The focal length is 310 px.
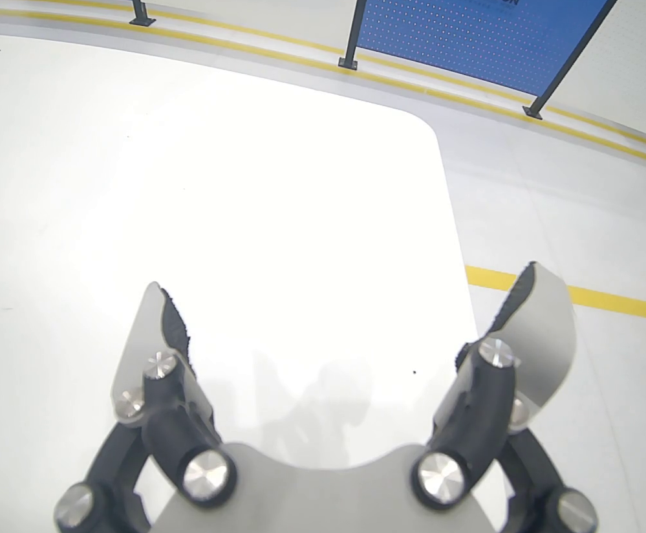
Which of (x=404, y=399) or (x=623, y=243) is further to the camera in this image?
(x=623, y=243)

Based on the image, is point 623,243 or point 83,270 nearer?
point 83,270

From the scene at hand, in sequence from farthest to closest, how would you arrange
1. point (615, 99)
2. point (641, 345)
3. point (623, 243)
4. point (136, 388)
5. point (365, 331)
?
point (615, 99) > point (623, 243) > point (641, 345) > point (365, 331) > point (136, 388)

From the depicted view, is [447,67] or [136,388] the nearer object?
[136,388]

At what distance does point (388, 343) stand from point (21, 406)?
238mm

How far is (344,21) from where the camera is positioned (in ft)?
6.682

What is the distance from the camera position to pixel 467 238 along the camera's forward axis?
140.5 centimetres

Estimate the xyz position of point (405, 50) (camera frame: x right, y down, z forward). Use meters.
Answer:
(0.592, -1.530, 2.153)

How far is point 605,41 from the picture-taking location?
1.822 meters

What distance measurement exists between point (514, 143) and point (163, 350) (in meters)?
2.400

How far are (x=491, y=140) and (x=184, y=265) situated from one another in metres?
2.193

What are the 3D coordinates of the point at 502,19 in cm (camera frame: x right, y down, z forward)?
(115.0, -158.2, 187.7)

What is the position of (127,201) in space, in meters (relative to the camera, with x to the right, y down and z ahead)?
(-0.168, -0.056, 0.266)

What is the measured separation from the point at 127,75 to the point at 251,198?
254 mm

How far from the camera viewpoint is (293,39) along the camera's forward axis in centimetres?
221.5

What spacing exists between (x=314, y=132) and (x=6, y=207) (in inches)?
11.82

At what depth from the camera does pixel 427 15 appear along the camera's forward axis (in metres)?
1.948

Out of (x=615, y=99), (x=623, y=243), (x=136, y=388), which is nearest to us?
(x=136, y=388)

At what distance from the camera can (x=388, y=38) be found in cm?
210.7

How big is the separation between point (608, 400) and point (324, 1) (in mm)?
2580

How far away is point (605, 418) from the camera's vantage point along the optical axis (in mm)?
980

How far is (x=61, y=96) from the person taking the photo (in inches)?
12.91

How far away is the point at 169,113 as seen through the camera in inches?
13.41
